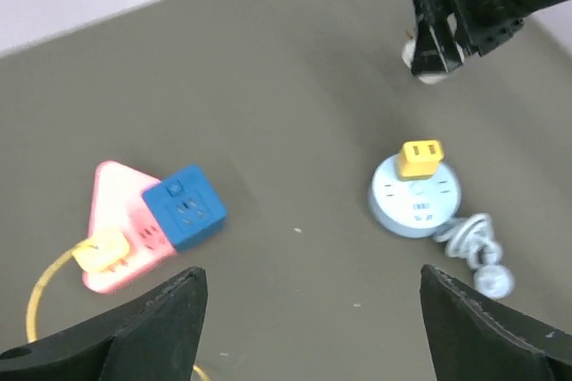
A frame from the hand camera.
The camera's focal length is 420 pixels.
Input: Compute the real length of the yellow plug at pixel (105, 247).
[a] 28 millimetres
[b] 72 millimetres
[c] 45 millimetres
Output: [c] 45 millimetres
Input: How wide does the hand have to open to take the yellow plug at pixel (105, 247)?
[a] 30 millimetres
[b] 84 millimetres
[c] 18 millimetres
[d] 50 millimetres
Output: [a] 30 millimetres
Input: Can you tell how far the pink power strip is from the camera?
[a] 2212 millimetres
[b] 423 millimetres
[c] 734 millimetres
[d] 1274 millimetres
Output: [b] 423 millimetres
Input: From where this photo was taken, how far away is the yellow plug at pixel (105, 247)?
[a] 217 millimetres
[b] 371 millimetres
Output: [b] 371 millimetres
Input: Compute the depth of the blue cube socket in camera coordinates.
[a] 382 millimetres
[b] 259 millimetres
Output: [a] 382 millimetres
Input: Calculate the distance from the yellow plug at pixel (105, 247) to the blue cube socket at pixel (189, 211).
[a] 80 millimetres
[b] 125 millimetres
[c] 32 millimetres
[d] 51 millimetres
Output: [a] 80 millimetres
